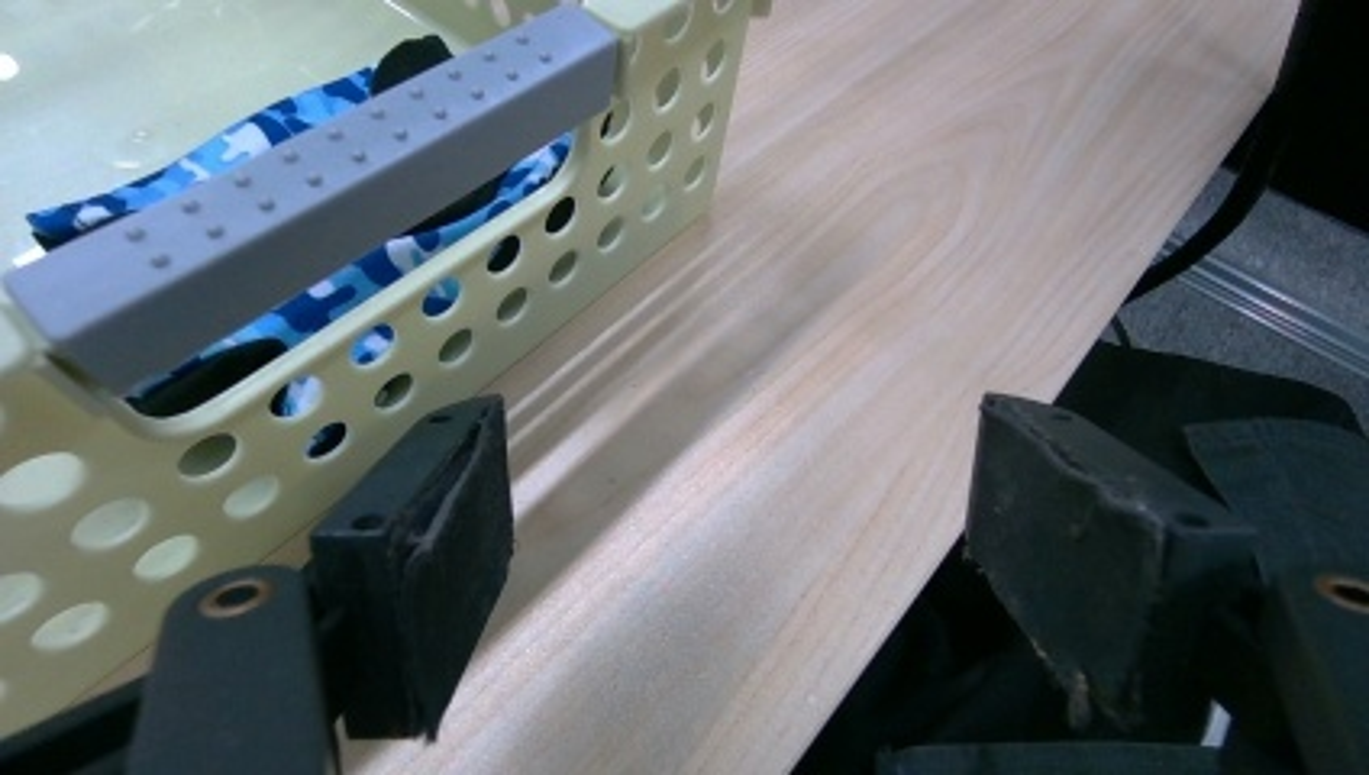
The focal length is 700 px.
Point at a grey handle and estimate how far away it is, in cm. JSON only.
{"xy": [143, 289], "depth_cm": 6.9}
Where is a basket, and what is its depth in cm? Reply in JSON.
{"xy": [150, 502], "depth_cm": 9.9}
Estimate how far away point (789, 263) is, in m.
0.193
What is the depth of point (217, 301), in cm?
7.6
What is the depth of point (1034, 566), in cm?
8.3
